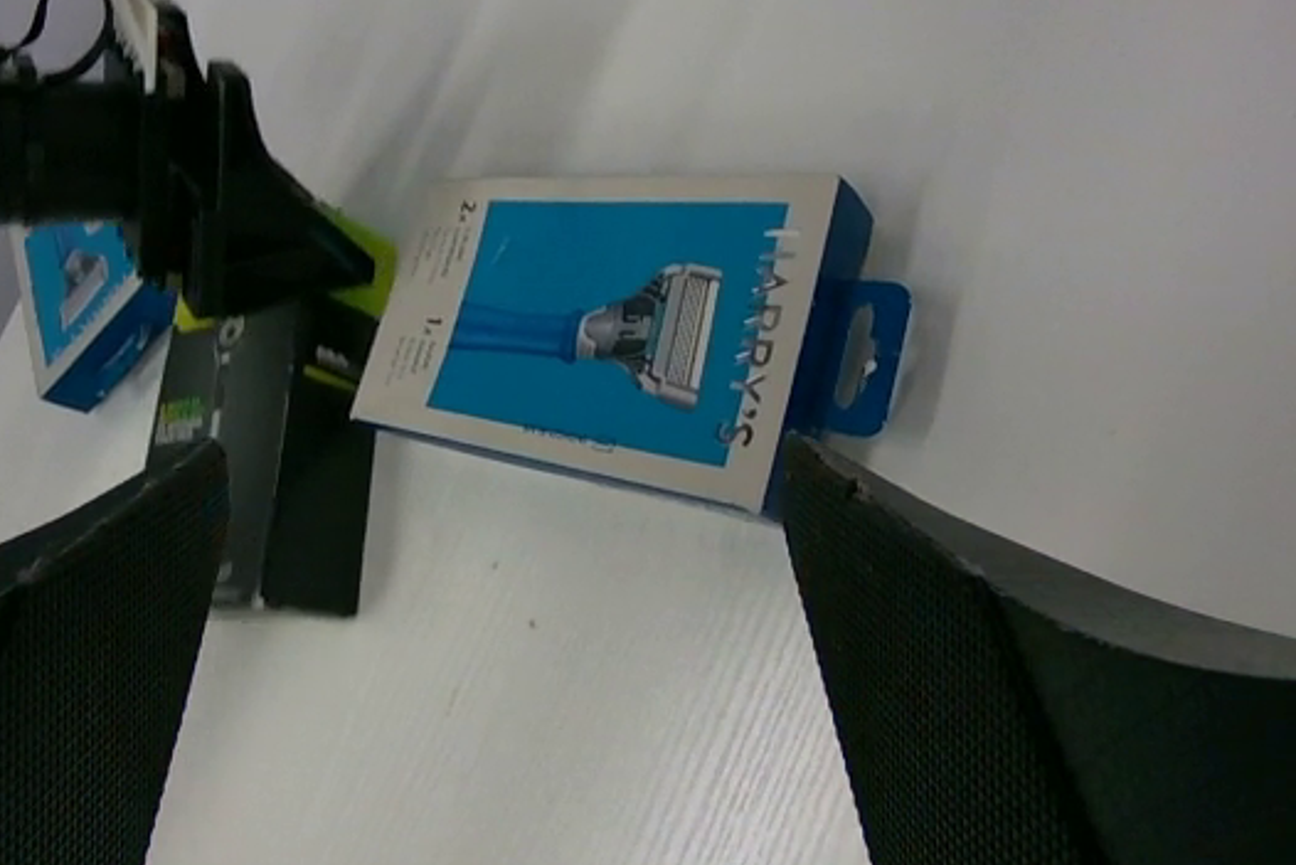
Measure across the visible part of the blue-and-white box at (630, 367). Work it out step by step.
Physical size: about 11.0 cm
Edges: (606, 477), (672, 179)
Apparent size = sqrt((672 - 606)^2 + (477 - 179)^2) = 305 px
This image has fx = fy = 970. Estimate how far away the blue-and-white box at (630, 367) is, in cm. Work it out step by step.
Distance from the camera = focal length * physical size / apparent size = 970 * 11.0 / 305 = 35.0 cm
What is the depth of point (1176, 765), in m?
0.06
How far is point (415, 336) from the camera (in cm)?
40.0
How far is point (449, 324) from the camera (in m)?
0.39
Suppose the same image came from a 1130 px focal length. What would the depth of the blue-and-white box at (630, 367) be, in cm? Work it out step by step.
Distance from the camera = focal length * physical size / apparent size = 1130 * 11.0 / 305 = 40.8 cm
